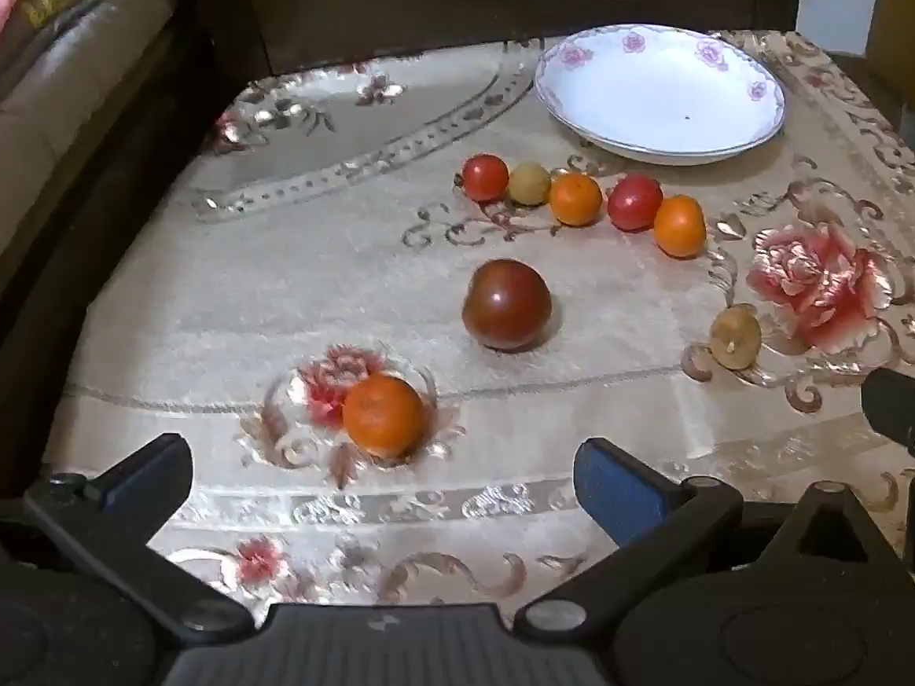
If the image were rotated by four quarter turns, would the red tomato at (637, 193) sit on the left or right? Right
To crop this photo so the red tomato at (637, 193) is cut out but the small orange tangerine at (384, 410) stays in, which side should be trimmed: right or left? Right
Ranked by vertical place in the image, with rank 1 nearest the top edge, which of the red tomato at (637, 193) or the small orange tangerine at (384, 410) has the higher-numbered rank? The small orange tangerine
